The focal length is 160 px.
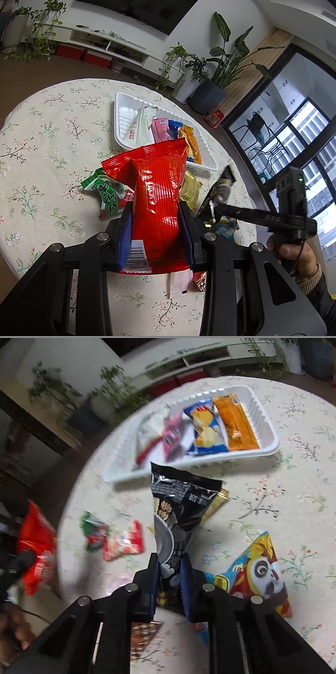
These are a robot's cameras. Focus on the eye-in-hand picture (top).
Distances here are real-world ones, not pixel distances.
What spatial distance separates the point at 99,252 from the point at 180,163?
3.63 inches

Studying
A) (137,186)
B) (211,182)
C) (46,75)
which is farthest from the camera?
(46,75)

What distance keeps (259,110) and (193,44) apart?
176.5 centimetres

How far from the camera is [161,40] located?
1.611 meters

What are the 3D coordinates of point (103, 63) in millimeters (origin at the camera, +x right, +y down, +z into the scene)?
(-789, -1321, 1578)

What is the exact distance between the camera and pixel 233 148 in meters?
2.567

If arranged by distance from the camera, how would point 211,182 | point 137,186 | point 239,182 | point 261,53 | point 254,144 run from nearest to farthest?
point 137,186, point 211,182, point 239,182, point 261,53, point 254,144

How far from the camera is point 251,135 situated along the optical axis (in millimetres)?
2626

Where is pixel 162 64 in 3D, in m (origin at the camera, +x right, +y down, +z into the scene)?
(-0.048, -1.323, 1.730)

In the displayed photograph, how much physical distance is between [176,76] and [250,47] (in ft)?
4.934

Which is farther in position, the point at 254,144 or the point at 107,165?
the point at 254,144

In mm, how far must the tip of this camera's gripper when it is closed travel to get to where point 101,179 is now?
114

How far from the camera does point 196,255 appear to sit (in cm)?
6.9

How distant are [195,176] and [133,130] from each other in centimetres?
18.6

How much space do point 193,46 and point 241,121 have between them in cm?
160.6

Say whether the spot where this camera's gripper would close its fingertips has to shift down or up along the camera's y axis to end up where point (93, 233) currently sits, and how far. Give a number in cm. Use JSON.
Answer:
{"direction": "down", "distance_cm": 4.9}

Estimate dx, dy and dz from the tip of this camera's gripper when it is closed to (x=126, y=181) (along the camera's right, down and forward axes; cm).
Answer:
(-2.6, -2.2, 0.4)

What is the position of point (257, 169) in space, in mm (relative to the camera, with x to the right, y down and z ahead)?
(1522, 32, 2422)

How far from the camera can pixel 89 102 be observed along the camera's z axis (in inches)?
12.53

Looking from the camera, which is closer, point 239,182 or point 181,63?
point 239,182

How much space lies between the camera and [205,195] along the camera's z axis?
36.5 centimetres

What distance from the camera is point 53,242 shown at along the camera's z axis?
13.3 cm

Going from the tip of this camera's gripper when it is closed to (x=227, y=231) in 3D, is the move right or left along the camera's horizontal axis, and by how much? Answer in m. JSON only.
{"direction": "right", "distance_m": 0.111}

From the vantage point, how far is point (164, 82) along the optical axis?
1.948 meters

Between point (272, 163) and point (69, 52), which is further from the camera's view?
point (272, 163)

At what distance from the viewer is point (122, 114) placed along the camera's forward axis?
365 millimetres

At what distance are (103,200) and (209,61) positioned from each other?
8.137 feet
